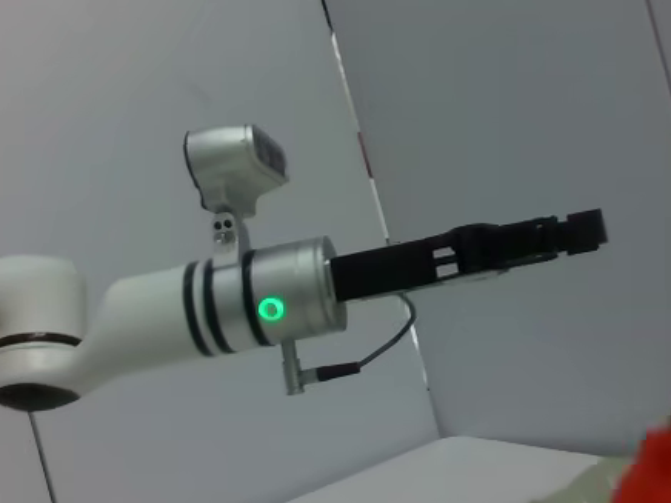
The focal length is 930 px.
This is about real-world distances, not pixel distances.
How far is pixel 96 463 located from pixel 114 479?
2.3 centimetres

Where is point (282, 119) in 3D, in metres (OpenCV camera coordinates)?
(-0.056, -0.139, 0.976)

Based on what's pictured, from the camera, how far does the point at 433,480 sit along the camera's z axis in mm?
845

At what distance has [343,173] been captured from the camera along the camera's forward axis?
1002 millimetres

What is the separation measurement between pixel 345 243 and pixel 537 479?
0.33 meters

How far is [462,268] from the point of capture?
0.53 metres

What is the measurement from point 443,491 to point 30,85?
52.2 centimetres

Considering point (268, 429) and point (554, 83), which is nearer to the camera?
point (554, 83)

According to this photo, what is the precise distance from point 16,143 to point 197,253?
0.20 meters

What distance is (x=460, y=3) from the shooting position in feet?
2.75

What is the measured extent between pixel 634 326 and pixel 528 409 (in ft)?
0.56

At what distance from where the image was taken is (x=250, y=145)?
0.54m

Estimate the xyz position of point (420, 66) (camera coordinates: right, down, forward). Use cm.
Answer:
(8.4, -18.1, 90.6)

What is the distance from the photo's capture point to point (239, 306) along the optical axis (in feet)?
1.74

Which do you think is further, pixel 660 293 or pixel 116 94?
pixel 116 94

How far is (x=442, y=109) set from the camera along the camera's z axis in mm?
892

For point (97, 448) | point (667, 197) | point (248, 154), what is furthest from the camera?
point (97, 448)

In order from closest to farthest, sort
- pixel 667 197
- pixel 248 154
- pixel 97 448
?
1. pixel 248 154
2. pixel 667 197
3. pixel 97 448

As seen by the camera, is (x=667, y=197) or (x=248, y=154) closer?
(x=248, y=154)

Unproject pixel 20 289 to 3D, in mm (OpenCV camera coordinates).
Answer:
(-187, 23, 558)

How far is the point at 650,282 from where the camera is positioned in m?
0.72

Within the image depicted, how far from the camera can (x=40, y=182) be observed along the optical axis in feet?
2.82

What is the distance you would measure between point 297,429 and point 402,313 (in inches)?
6.78
